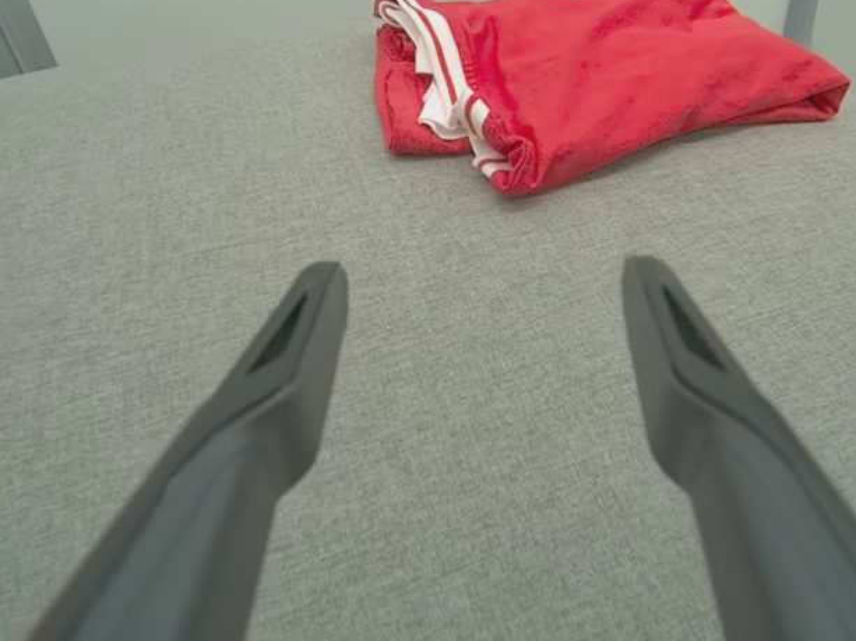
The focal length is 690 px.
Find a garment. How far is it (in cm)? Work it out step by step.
Location: (542, 83)
Edges: (375, 81), (846, 88)
Apparent size = √((846 − 375)² + (88 − 81)²) = 471 px
Physical size ≈ 23.4 cm
Depth = focal length × physical size ÷ apparent size = 690 × 23.4 ÷ 471 = 34.3 cm
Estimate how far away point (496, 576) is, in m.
0.180
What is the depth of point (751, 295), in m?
0.245
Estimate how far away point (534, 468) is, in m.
0.200
